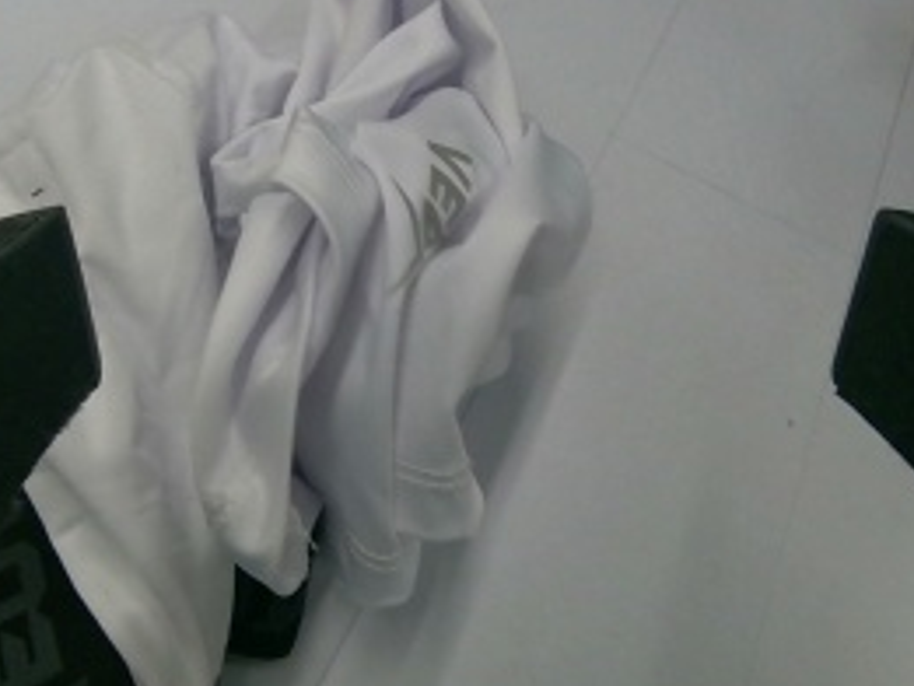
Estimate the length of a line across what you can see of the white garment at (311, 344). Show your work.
Actual span ≈ 13.4 cm
Edges: (162, 32), (415, 559)
Apparent span = √((415 − 162)² + (559 − 32)²) = 585 px
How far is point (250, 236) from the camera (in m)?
0.143
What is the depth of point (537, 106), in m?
0.269
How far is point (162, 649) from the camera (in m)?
0.133
